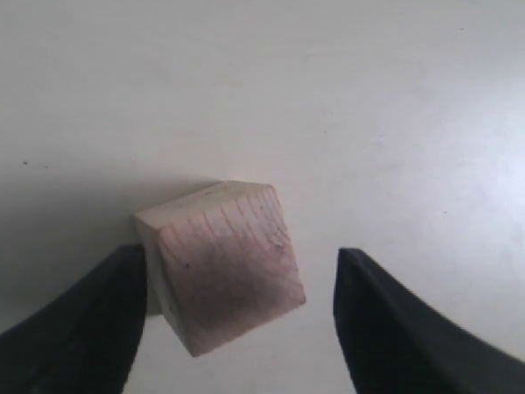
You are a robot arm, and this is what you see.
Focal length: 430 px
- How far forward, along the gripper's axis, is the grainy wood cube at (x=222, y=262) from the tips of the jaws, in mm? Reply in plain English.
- The along-axis distance from the fingertips to the grainy wood cube at (x=222, y=262) works out to 6mm.
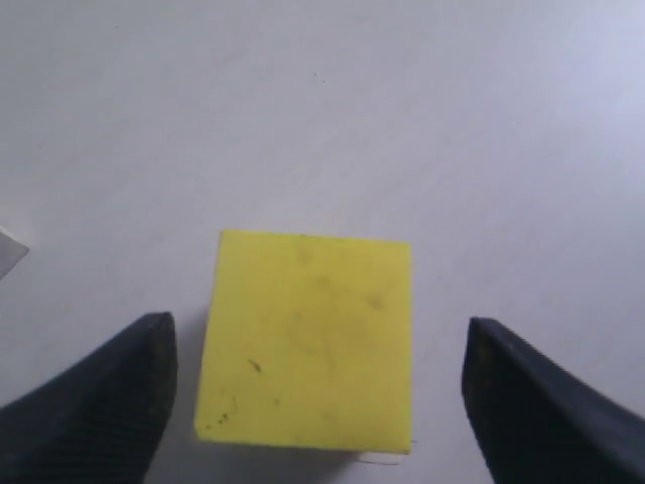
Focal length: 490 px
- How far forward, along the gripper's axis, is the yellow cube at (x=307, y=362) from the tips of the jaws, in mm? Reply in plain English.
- The along-axis distance from the fingertips to the yellow cube at (x=307, y=362) works out to 16mm.
